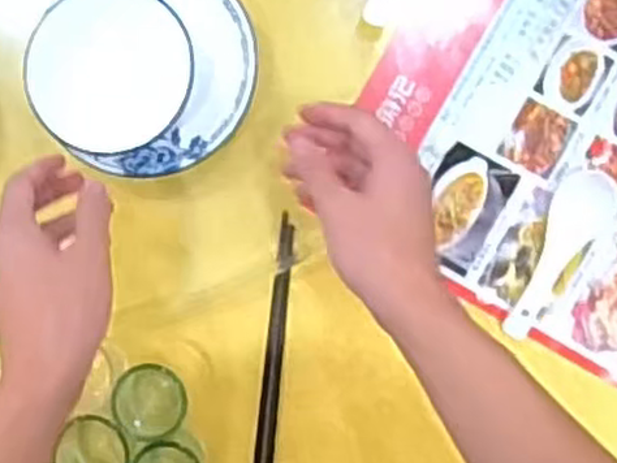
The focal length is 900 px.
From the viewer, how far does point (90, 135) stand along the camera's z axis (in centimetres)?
61.5

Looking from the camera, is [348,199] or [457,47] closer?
[348,199]

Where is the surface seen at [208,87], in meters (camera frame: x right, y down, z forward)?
(-0.072, -0.103, 0.636)

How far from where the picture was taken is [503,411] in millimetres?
481

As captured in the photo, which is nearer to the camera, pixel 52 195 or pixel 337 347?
pixel 52 195

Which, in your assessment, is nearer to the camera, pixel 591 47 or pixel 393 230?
pixel 393 230

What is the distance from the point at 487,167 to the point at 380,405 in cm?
19.3

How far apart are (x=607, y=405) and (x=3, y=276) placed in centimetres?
43.7

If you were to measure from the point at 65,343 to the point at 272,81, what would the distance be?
289mm

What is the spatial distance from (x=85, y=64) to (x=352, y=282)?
0.244 m

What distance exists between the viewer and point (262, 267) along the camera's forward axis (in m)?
0.678

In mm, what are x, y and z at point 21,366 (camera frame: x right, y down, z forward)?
(-150, 70, 462)

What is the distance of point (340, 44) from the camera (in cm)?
67.1

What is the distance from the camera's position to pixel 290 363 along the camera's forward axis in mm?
682

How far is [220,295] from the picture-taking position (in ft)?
2.220

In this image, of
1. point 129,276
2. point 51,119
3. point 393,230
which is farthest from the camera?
point 129,276

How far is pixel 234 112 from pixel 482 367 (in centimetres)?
25.1

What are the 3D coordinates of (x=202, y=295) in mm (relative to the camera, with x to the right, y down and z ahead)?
(-80, 48, 674)

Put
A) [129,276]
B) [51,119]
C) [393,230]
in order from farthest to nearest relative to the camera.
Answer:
[129,276], [51,119], [393,230]

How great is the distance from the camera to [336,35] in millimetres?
671

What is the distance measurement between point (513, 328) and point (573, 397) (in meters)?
0.064

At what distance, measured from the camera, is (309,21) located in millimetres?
678

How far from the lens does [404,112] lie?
2.226 ft
